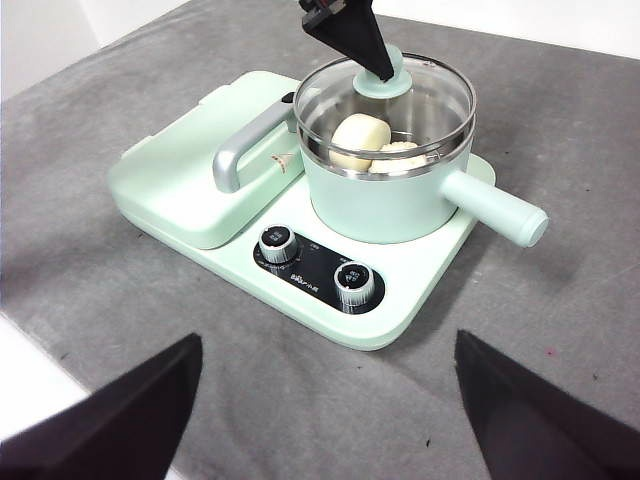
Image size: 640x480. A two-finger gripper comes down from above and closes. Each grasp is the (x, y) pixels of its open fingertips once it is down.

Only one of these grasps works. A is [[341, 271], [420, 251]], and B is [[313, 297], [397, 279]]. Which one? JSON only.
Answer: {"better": "B", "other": "finger_hits_object"}

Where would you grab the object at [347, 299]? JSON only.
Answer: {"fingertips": [[322, 290], [387, 284]]}

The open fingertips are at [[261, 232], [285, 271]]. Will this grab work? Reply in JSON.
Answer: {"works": true}

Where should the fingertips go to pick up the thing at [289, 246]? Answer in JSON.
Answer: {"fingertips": [[262, 225], [291, 277]]}

